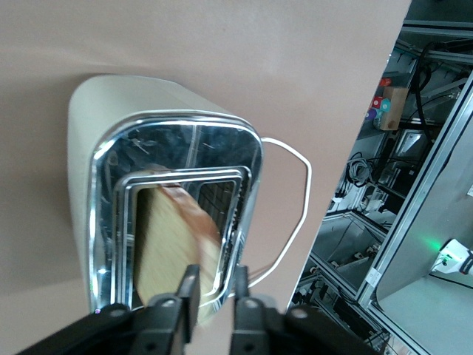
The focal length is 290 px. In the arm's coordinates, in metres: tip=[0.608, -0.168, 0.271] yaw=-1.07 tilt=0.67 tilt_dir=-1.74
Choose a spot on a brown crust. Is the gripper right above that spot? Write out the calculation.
Brown crust: at (194, 210)
Spot straight below the gripper: (196, 251)
Offset right in the picture: about 0.012 m
Offset up in the picture: about 0.011 m
Picture right, in the arm's axes = (cos(yaw), sin(yaw)) = (cos(-1.07), sin(-1.07)) = (0.480, -0.877)
Picture up, in the arm's axes = (-sin(yaw), cos(yaw)) = (0.877, 0.480)
Move = offset right * picture right + offset up * picture up = 0.012 * (0.480, -0.877) + 0.011 * (0.877, 0.480) = (0.015, -0.005) m
New position = tip + move = (0.608, -0.168) + (0.015, -0.005) = (0.623, -0.173) m
Distance to move = sqrt(0.015^2 + (-0.005)^2) = 0.016 m
Lined up (within 0.02 m)? 0.016 < 0.02, so yes
